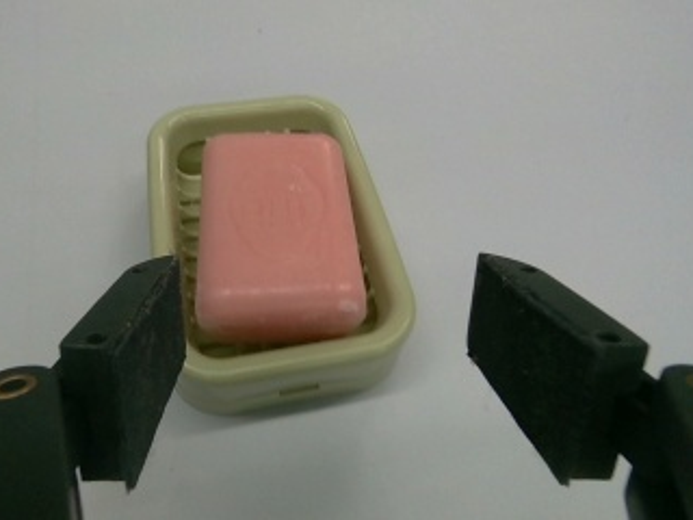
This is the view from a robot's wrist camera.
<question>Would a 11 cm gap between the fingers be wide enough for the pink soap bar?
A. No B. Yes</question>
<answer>B</answer>
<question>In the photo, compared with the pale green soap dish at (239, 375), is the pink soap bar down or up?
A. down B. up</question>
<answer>B</answer>
